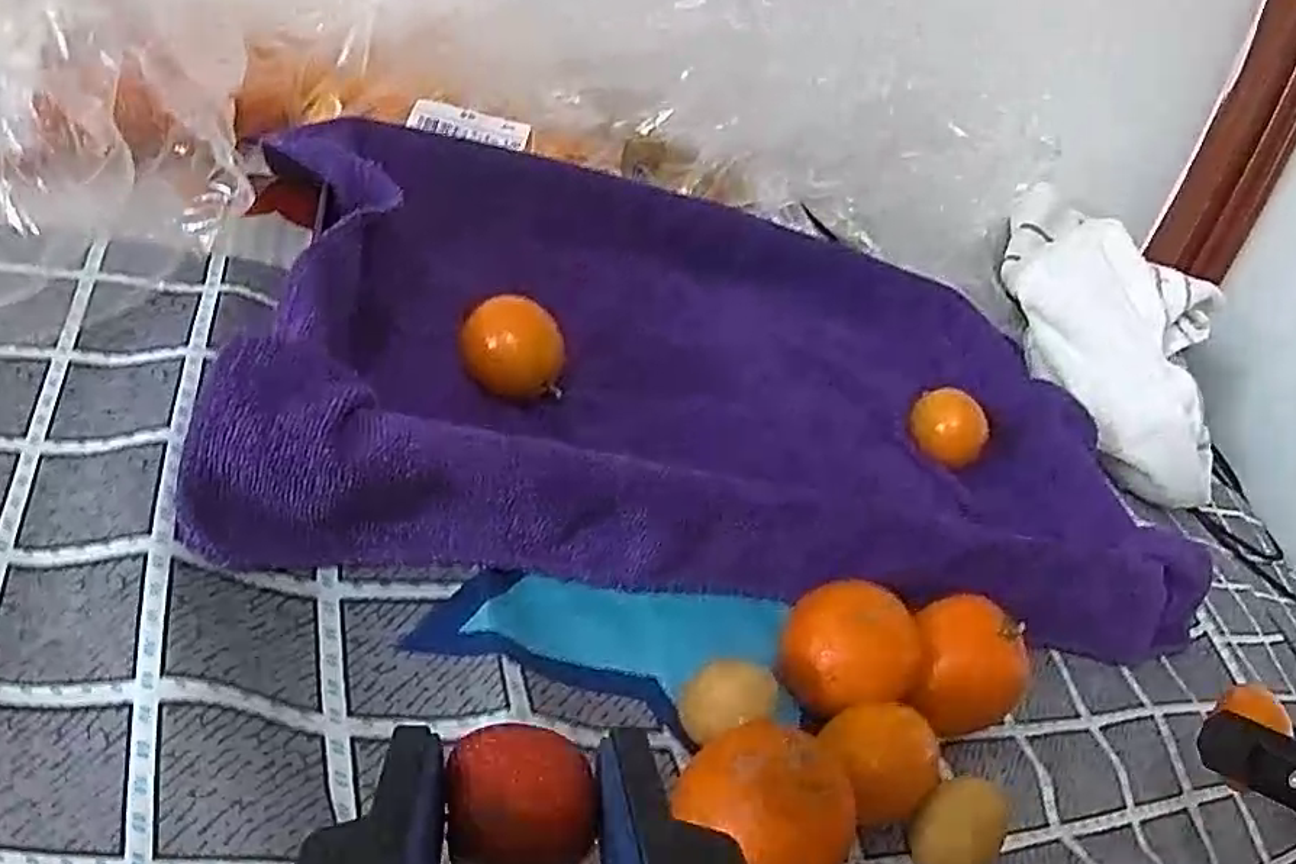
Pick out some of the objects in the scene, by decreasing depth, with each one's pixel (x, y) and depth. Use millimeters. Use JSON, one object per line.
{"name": "white cloth", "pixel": [1105, 324], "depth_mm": 415}
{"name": "orange fruit", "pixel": [950, 426], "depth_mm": 328}
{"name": "purple towel", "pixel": [747, 405], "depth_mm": 326}
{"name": "orange fruit", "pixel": [512, 347], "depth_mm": 265}
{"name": "blue cloth", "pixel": [644, 647], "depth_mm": 230}
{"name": "orange fruit", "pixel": [974, 664], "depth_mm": 223}
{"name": "orange fruit", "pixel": [845, 644], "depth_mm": 219}
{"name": "small yellow fruit", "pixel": [722, 695], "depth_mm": 203}
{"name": "orange fruit", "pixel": [889, 753], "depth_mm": 195}

